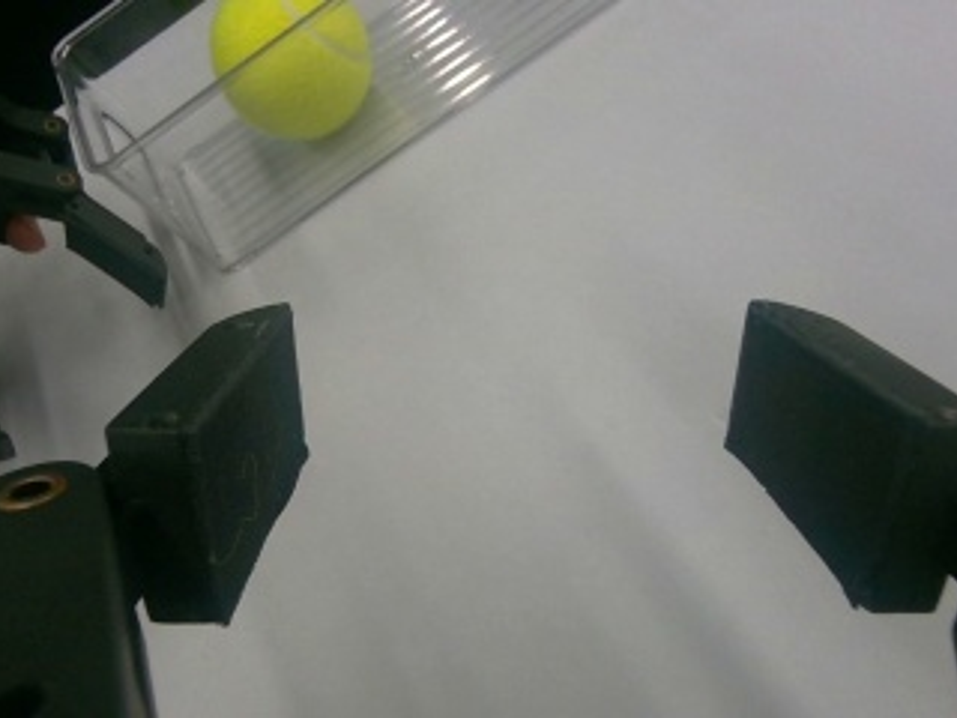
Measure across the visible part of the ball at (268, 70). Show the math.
Real span ≈ 6.4 cm
Edge pixels: (213, 70), (369, 70)
Span in the image = 369 - 213 = 156 px
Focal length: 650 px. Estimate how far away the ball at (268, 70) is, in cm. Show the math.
Distance = focal length * real span / span in the image = 650 * 6.4 / 156 = 26.7 cm
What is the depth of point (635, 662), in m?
0.171
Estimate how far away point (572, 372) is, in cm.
21.3
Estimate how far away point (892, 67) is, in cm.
22.4
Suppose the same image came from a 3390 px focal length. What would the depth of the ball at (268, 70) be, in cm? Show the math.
Distance = focal length * real span / span in the image = 3390 * 6.4 / 156 = 139.1 cm
